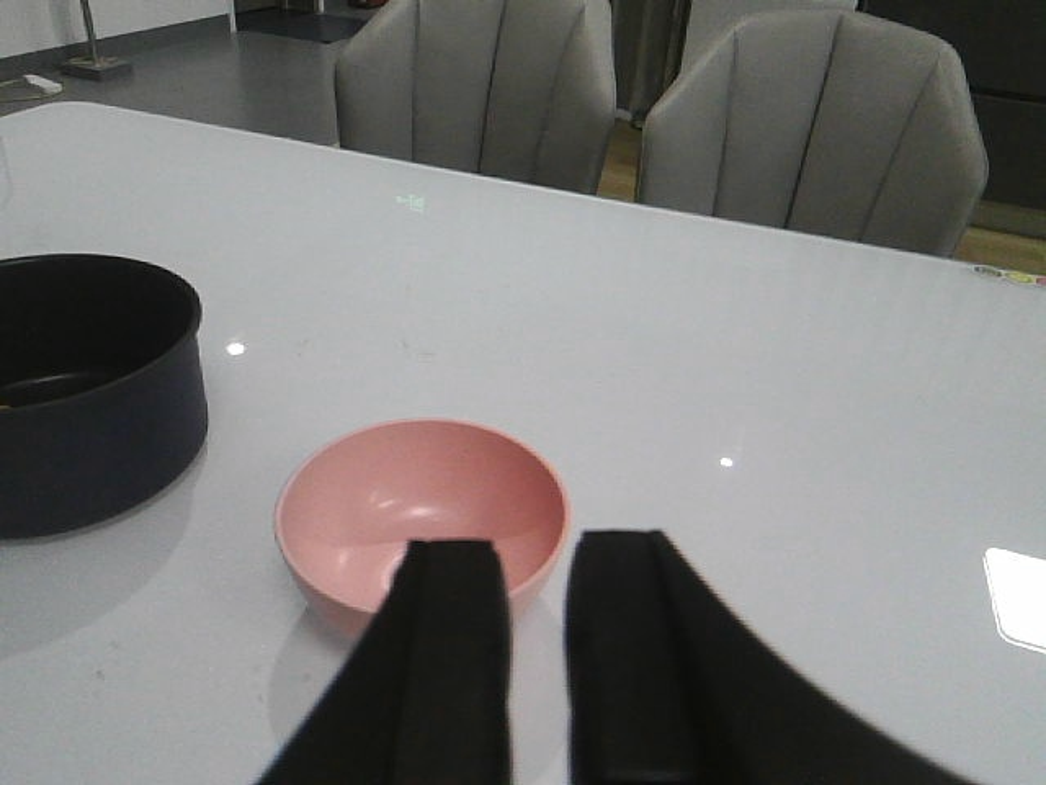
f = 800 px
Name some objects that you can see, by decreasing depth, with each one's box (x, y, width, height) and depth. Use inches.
1. gray chair: [335, 0, 280, 193], 54.0 in
2. gray chair: [637, 10, 350, 245], 48.4 in
3. pink bowl: [276, 420, 293, 213], 15.8 in
4. black pot: [0, 255, 208, 283], 15.6 in

